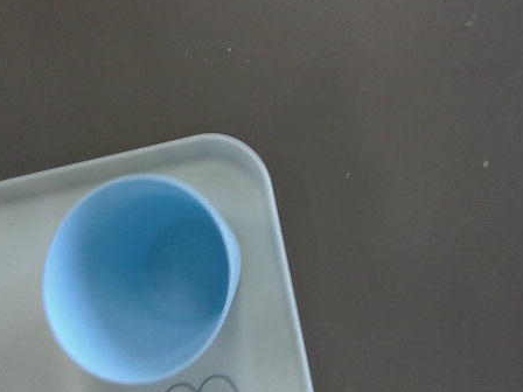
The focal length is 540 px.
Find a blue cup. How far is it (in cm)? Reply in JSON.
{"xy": [143, 261], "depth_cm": 28.2}
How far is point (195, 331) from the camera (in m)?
0.264
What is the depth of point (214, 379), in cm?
27.4
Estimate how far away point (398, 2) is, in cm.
30.4
